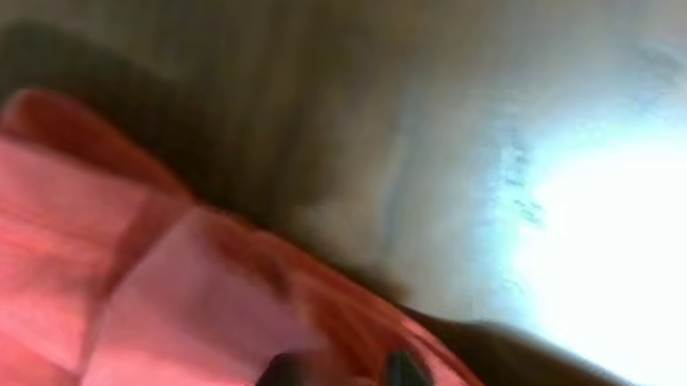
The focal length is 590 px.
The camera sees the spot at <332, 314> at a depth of 4.7 in.
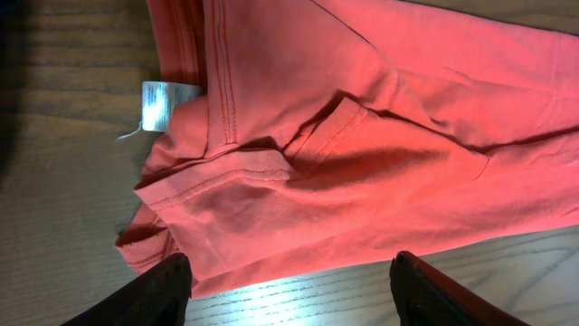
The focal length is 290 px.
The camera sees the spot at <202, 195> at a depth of 7.5 in.
